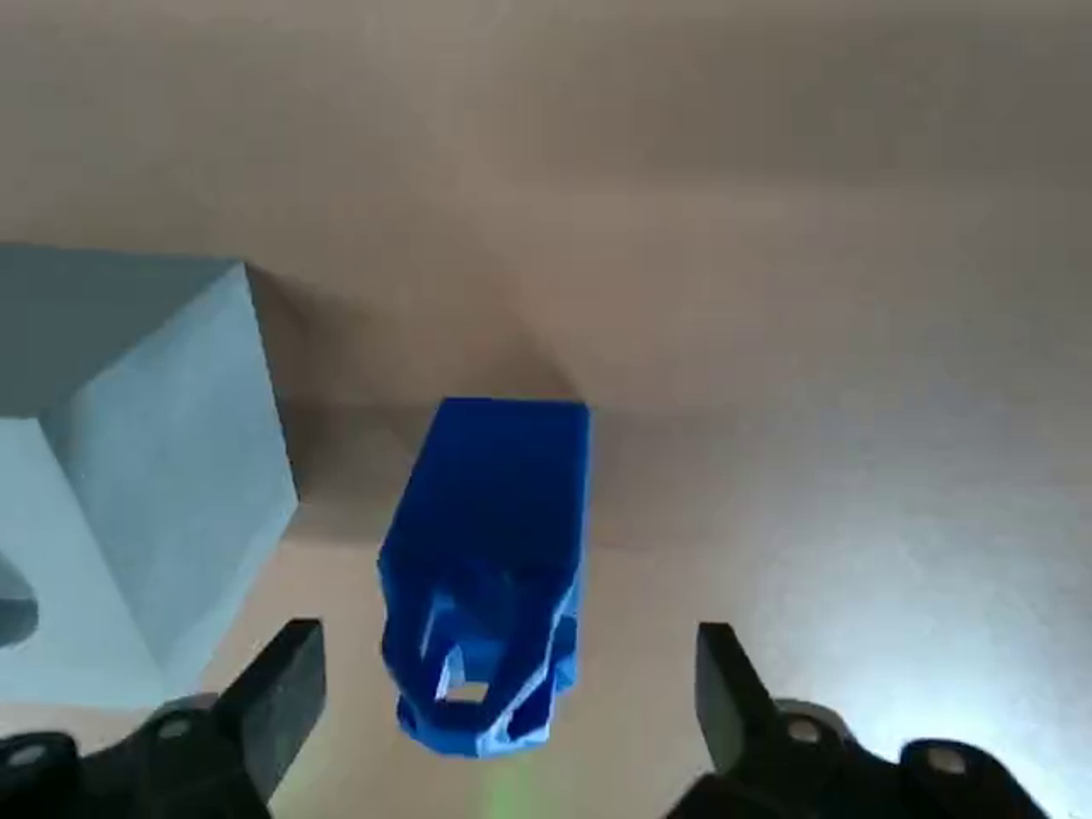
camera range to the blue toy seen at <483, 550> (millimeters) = 146
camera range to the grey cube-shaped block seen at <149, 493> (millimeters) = 148
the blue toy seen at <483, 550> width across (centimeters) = 4.4
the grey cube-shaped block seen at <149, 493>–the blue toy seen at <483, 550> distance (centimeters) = 7.7
